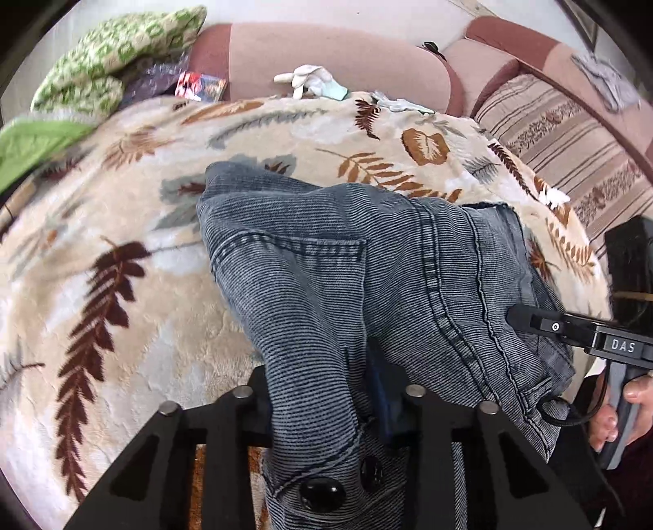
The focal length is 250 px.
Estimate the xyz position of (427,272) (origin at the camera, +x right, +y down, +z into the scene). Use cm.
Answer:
(5.6, -0.5, 12.9)

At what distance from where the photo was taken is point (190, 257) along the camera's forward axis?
0.164m

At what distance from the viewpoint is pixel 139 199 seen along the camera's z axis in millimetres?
192

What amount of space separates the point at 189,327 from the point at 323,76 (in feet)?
1.874

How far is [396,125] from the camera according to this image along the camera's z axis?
387 millimetres

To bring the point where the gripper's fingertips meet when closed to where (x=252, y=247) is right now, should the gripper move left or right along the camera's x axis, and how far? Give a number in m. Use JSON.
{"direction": "left", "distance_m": 0.031}

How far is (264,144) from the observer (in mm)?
277

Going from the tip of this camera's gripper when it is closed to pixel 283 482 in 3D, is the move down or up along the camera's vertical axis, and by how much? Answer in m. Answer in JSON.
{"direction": "down", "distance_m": 0.038}

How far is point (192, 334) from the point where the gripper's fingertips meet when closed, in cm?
8.0

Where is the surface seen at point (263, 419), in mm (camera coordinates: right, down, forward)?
(-20, 46, 71)

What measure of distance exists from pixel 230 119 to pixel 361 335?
395mm

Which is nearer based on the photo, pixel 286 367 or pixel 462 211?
pixel 286 367

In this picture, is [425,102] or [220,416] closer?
[220,416]

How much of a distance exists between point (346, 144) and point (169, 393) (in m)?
0.340

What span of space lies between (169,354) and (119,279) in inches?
3.08

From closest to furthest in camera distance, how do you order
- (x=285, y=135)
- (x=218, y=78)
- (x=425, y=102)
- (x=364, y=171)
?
(x=364, y=171)
(x=285, y=135)
(x=218, y=78)
(x=425, y=102)

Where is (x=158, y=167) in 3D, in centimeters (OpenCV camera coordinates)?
(-19.8, -13.4, 22.6)

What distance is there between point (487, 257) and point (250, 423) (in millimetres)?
154

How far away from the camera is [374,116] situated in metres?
0.402

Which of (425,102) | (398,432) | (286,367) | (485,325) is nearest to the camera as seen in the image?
(398,432)

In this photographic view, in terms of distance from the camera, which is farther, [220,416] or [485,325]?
[485,325]

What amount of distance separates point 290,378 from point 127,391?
0.110 metres

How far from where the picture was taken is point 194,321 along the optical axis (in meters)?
0.138

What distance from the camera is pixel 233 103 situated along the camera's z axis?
0.386m

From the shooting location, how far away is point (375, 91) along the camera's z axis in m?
0.483

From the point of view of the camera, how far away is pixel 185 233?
17.5 centimetres

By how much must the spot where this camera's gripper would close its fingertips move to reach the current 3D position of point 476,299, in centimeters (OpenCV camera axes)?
(9.1, -2.3, 0.1)
